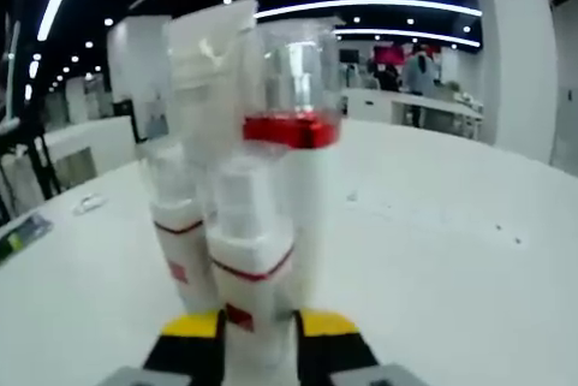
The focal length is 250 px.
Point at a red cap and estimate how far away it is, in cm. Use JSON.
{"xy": [302, 130], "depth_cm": 8.2}
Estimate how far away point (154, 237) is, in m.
0.255
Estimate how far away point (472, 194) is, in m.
0.274
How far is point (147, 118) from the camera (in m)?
3.990
